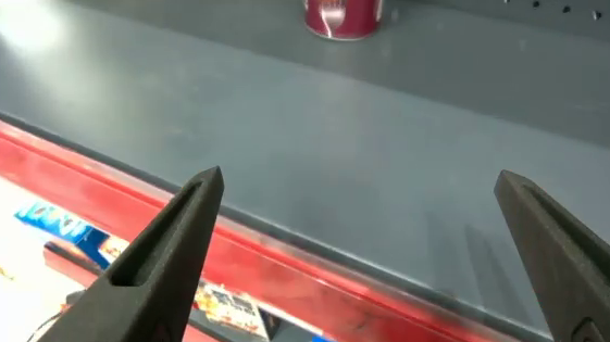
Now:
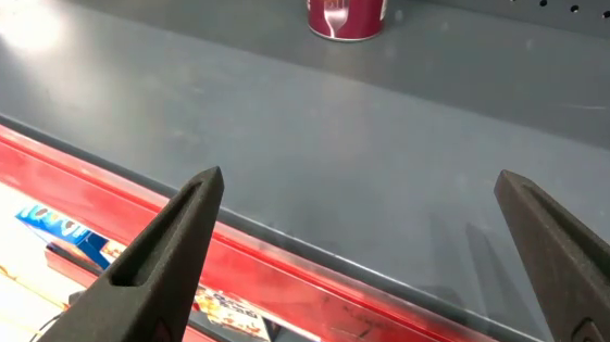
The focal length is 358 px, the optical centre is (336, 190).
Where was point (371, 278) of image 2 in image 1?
[370, 271]
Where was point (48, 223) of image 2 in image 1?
[46, 221]
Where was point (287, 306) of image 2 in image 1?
[288, 300]
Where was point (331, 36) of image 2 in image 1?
[328, 35]
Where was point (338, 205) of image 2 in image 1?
[337, 201]
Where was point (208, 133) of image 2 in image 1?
[208, 130]
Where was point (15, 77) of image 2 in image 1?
[15, 75]
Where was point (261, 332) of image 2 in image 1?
[259, 330]
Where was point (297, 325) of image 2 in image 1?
[299, 317]
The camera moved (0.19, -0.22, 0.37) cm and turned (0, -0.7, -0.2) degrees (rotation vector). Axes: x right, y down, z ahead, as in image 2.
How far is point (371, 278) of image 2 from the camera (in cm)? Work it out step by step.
In image 1: (370, 271)
Lens distortion: small
Corrected for the turn = (370, 271) rotated by (0, 0.7, 0.2) degrees = (374, 271)
Shift in y = 271 - 278 = -7 px, too small to triangulate
Estimated depth ≈ 15.5 cm
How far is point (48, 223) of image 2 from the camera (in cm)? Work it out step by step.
In image 1: (46, 221)
Lens distortion: small
Corrected for the turn = (46, 221) rotated by (0, 0.7, 0.2) degrees = (53, 220)
Shift in x = 53 - 48 = 5 px, too small to triangulate
Estimated depth ≈ 49.3 cm
